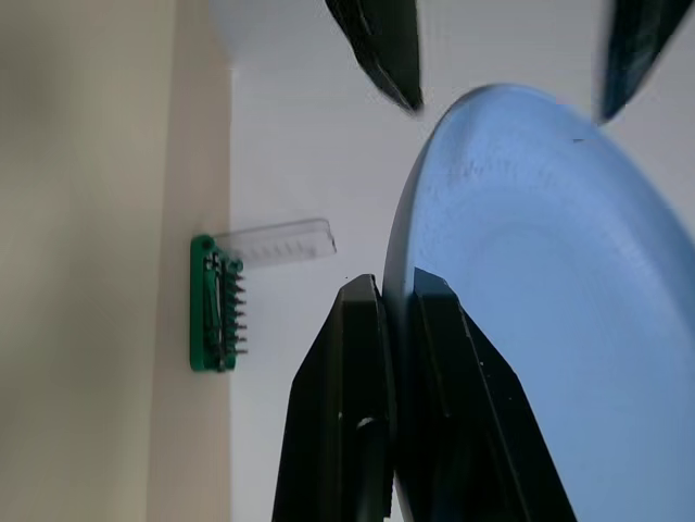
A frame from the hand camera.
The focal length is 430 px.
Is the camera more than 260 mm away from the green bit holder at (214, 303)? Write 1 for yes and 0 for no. 1
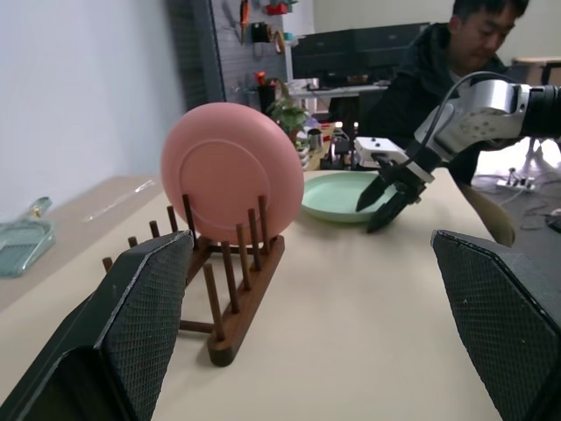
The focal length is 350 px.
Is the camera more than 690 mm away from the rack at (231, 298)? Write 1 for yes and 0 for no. 0
